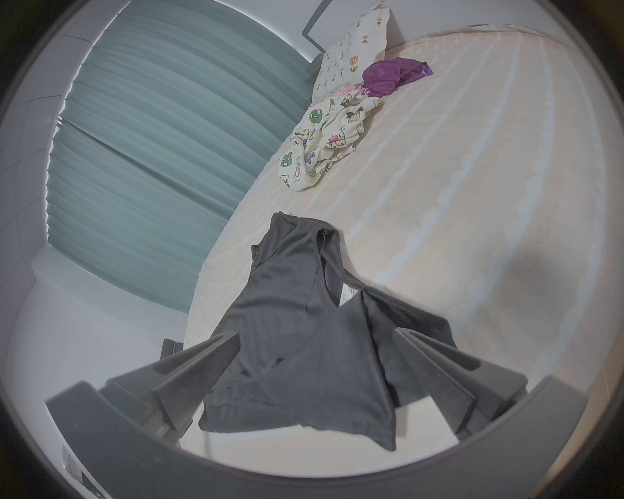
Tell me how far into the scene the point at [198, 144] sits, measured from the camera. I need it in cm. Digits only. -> 110.9
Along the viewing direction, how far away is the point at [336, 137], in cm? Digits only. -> 28.9
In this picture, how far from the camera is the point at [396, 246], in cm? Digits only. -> 16.8
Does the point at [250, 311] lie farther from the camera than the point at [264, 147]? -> No
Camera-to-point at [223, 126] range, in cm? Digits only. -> 110.4
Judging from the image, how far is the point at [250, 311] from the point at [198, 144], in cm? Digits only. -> 152.2
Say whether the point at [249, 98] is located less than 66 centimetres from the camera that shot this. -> No
